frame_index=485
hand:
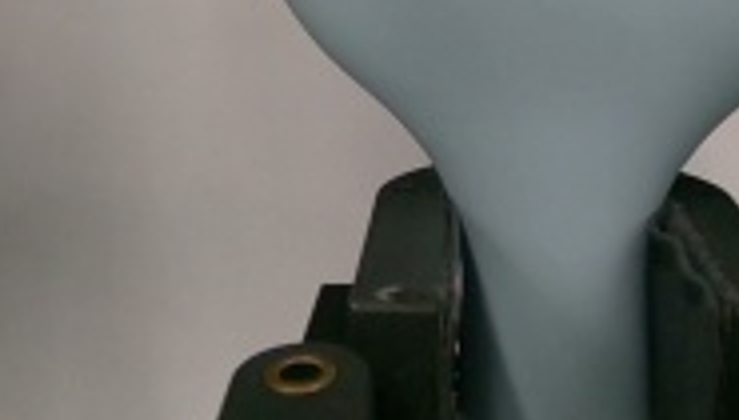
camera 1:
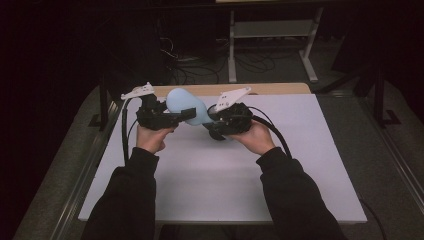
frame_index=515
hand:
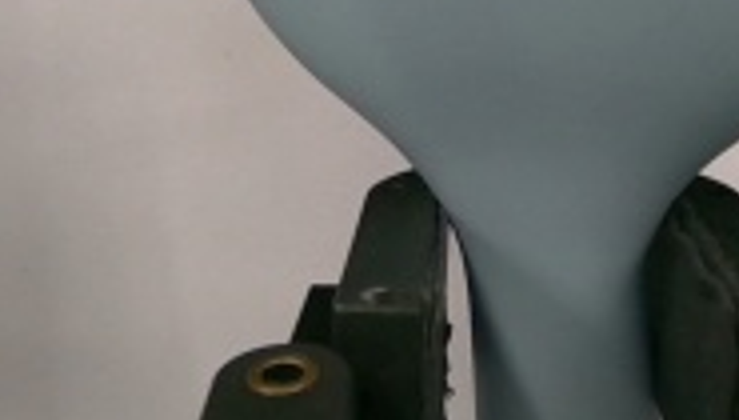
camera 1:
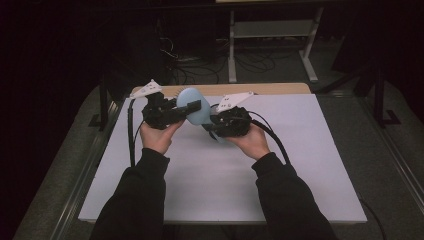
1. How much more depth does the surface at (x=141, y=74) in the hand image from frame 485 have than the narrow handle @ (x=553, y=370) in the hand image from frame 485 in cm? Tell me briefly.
Roughly 26.4cm.
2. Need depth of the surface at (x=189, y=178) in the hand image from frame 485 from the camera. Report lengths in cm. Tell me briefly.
Maybe 31.9cm.
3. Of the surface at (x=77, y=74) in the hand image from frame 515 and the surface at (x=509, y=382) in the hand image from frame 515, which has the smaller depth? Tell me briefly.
I'd say the surface at (x=509, y=382) in the hand image from frame 515.
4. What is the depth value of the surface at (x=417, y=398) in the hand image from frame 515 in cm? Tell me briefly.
7.4cm or so.
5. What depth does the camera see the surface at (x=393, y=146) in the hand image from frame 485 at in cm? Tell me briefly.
It's 33.6cm away.
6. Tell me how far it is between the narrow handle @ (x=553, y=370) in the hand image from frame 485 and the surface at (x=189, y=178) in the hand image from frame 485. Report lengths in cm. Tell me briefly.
Just about 25.2cm.
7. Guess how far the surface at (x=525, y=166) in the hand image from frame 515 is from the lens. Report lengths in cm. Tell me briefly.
Its depth is about 7.9cm.
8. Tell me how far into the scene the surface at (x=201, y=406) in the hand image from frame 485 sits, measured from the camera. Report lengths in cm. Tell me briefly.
Approximately 27.1cm.
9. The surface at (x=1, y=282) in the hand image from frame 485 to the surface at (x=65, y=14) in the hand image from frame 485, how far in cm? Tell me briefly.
Looks like 12.4cm.
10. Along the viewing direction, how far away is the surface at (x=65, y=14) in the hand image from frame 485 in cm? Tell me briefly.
Maybe 36.0cm.
